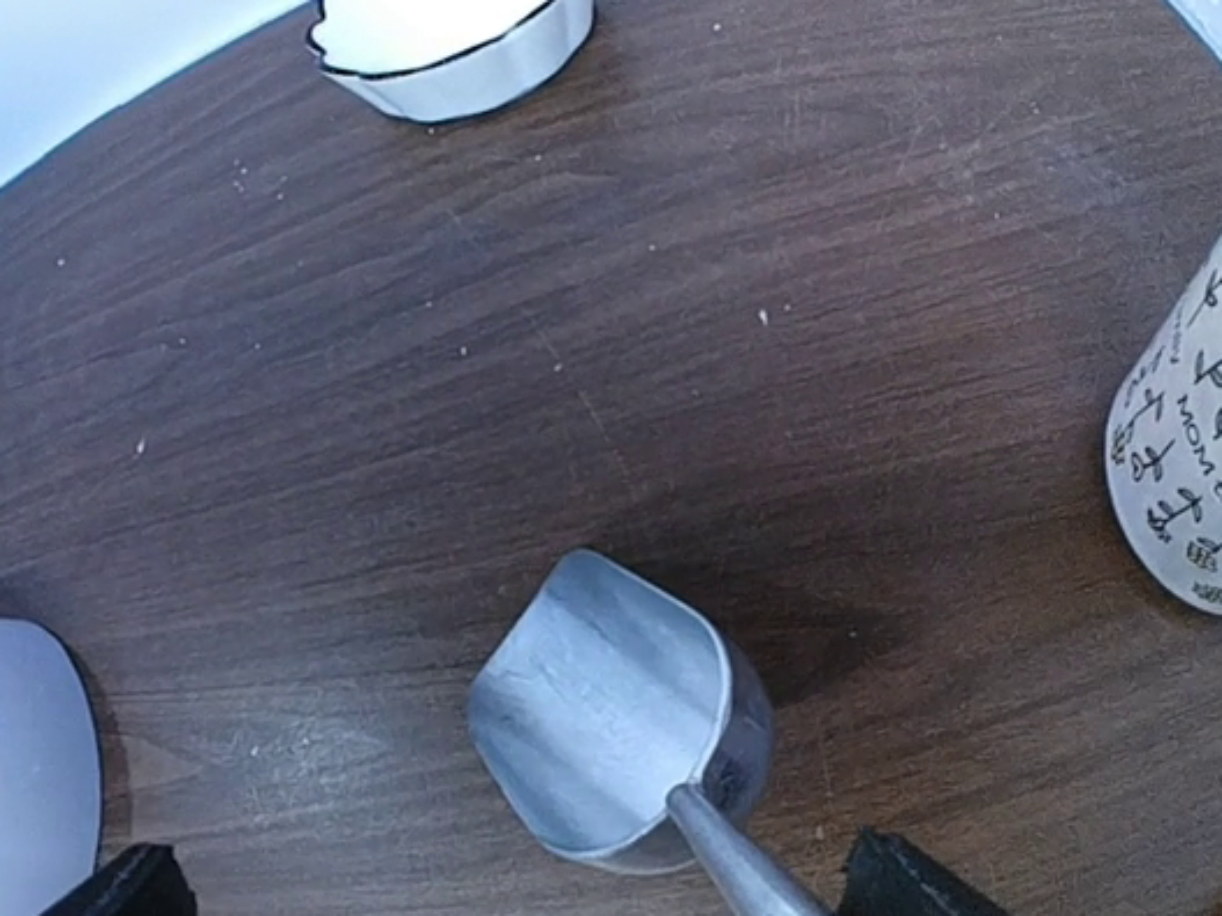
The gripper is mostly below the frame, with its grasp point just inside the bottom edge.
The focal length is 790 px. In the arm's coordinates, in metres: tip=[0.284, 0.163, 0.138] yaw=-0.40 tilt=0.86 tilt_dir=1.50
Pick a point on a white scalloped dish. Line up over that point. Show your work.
White scalloped dish: pixel (448, 19)
Where the gripper would land: (678, 831)
Gap right in the picture ≈ -0.065 m
Gap up in the picture ≈ 0.346 m
Picture right, in the arm's axes = (cos(yaw), sin(yaw)) = (cos(-0.40), sin(-0.40)) = (0.921, -0.389)
Picture up, in the arm's axes = (-sin(yaw), cos(yaw)) = (0.389, 0.921)
Move = gap right × picture right + gap up × picture up = -0.065 × (0.921, -0.389) + 0.346 × (0.389, 0.921) = (0.075, 0.344) m
New position = tip + move = (0.284, 0.163) + (0.075, 0.344) = (0.359, 0.507) m
Distance to move = √(0.075² + 0.344²) = 0.352 m
Lined up before the move (within 0.02 m)? 0.352 ≥ 0.02, so no
